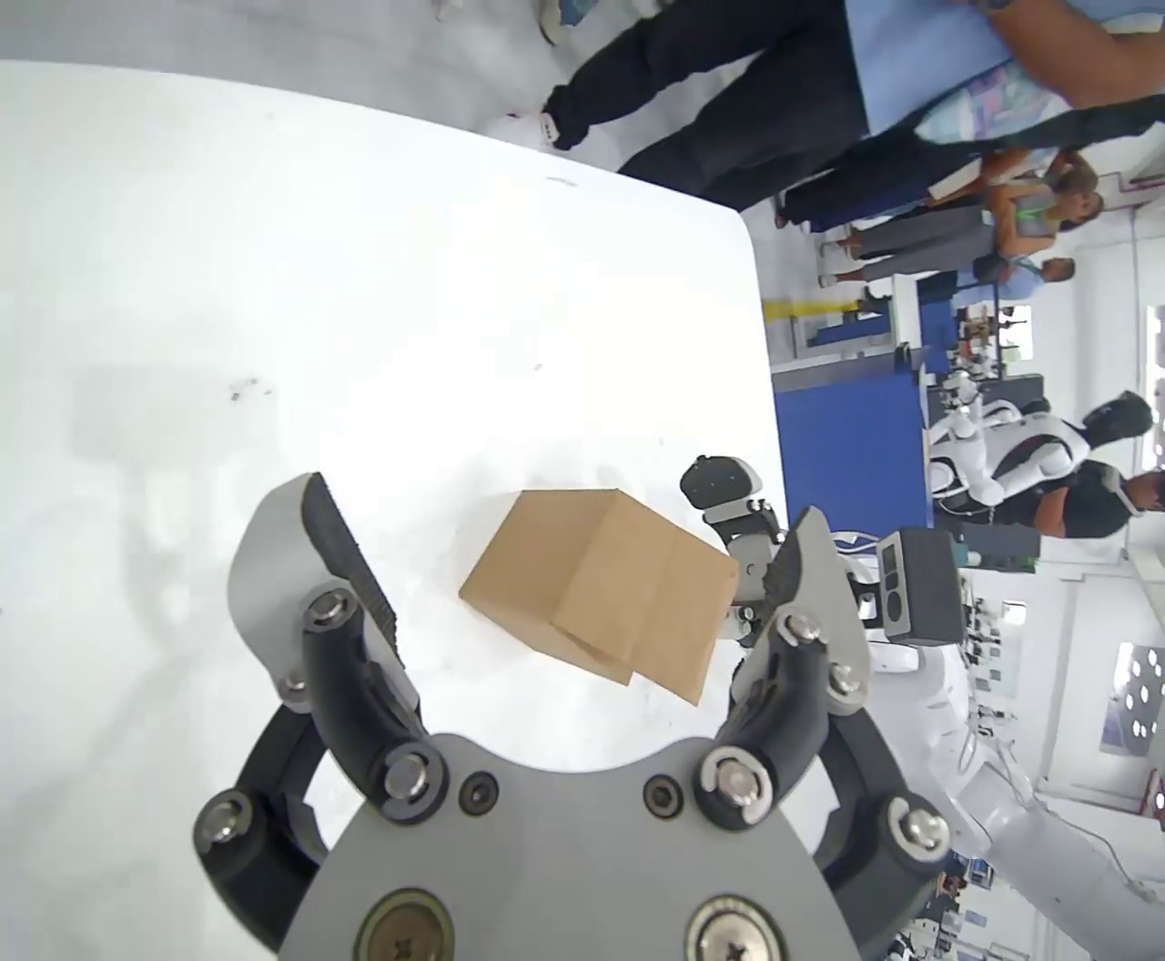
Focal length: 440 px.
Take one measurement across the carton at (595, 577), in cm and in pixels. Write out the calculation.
Actual size: about 14.1 cm
Edges: (493, 536), (719, 627)
Apparent size = sqrt((719 - 493)^2 + (627 - 536)^2) = 244 px
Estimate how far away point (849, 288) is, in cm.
351.1
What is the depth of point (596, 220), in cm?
34.6
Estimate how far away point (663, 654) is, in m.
0.217
